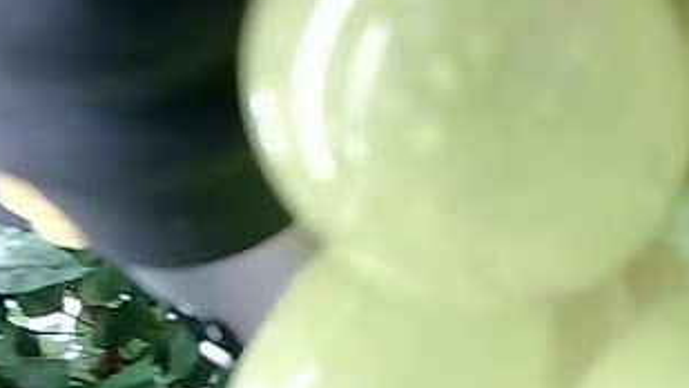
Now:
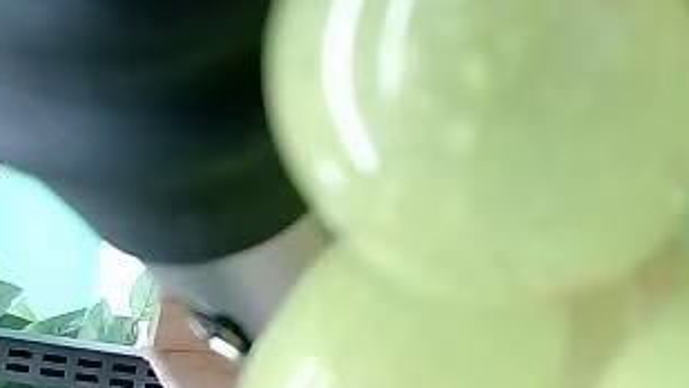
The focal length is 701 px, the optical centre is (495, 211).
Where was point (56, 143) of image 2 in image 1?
on the gripper
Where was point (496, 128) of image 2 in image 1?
moved
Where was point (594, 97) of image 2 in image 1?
moved
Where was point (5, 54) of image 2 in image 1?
on the gripper
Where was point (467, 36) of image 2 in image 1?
moved
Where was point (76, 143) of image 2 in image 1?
on the gripper
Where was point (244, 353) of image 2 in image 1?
on the gripper
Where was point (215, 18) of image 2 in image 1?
on the gripper
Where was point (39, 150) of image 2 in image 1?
on the gripper
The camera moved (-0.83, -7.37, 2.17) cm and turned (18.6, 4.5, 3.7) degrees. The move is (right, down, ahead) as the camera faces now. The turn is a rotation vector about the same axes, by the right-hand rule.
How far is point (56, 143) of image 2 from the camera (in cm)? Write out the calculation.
In image 1: it moves with the camera, so can't triangulate
Depth ≈ 7.0 cm
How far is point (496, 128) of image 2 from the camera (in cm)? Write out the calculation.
In image 1: it moved, so can't triangulate
Depth ≈ 5.3 cm
